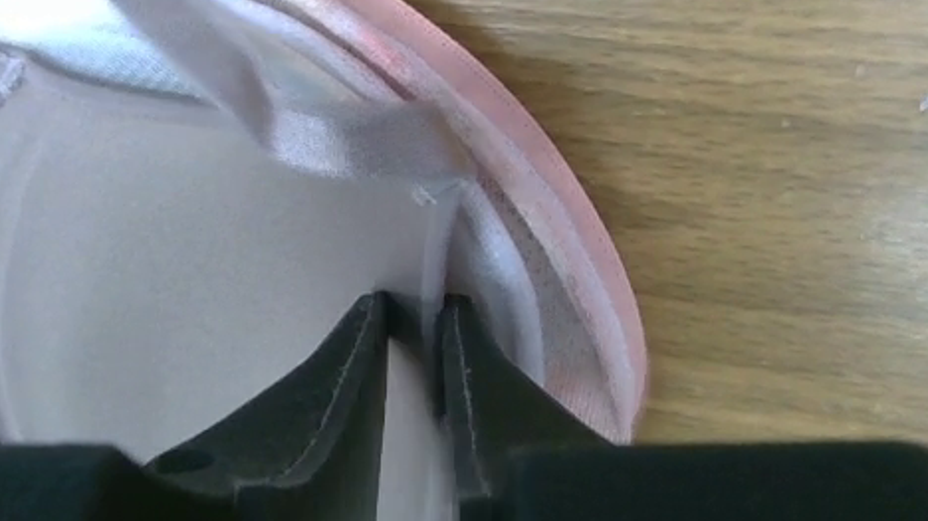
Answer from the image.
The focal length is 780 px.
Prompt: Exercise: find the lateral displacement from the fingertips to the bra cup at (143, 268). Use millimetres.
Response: left: 54 millimetres

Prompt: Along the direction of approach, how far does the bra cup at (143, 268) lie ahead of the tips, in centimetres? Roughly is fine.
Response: approximately 1 centimetre

